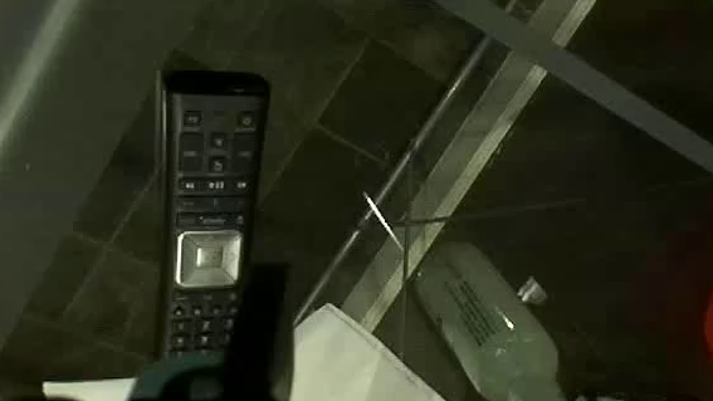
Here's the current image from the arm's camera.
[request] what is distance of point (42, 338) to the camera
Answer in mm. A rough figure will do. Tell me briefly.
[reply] Its depth is about 513 mm.
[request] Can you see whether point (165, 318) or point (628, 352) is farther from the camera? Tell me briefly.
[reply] The more distant is point (628, 352).
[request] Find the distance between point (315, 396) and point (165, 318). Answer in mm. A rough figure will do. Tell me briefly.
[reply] Approximately 115 mm.
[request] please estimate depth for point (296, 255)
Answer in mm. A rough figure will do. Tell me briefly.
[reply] Maybe 541 mm.
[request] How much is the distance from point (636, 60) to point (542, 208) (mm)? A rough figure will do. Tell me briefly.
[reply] I'd say 106 mm.
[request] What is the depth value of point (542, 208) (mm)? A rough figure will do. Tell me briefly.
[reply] It's 577 mm away.
